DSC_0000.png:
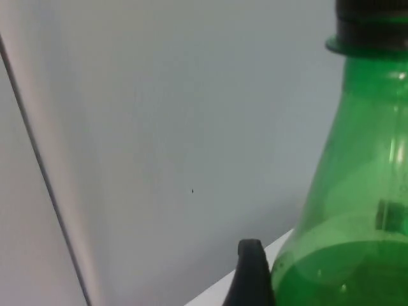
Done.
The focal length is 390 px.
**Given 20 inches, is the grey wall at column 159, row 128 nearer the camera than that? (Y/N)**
Y

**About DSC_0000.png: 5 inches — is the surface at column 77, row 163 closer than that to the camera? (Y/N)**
N

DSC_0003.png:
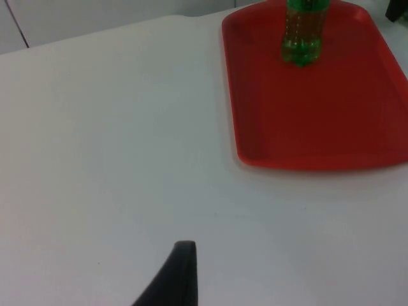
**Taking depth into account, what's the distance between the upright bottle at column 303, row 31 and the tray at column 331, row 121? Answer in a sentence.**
The direct distance between the upright bottle at column 303, row 31 and the tray at column 331, row 121 works out to 5.5 inches.

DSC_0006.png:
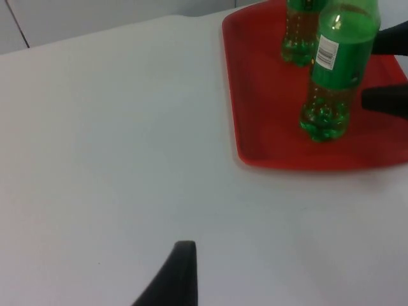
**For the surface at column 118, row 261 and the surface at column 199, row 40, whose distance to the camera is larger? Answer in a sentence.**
Seen from the camera, of the surface at column 118, row 261 and the surface at column 199, row 40 the further one is the surface at column 199, row 40.

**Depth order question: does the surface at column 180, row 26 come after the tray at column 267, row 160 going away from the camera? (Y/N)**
Y

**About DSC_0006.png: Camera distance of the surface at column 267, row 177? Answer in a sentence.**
From where the picture was taken, the surface at column 267, row 177 is about 19.1 inches away.

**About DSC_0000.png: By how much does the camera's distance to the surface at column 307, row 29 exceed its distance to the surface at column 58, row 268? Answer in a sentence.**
The distance from the camera to the surface at column 307, row 29 minus the distance to the surface at column 58, row 268 comes out to 4.0 inches.

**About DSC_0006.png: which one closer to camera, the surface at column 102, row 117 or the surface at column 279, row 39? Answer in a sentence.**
Of the two, the surface at column 102, row 117 and the surface at column 279, row 39, the one nearest the camera is the surface at column 102, row 117.

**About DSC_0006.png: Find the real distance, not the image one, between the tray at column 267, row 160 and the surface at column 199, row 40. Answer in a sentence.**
The surface at column 199, row 40 lies at a distance from the tray at column 267, row 160 of about 11.9 inches.

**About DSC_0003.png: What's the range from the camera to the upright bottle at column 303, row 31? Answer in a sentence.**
The upright bottle at column 303, row 31 lies at roughly 22.4 inches from the camera.

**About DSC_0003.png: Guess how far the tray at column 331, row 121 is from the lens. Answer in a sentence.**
Relative to the camera, the tray at column 331, row 121 sits at a depth of 21.1 inches.

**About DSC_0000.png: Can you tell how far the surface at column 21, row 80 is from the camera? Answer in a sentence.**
The surface at column 21, row 80 has a depth from the camera of 8.9 inches.

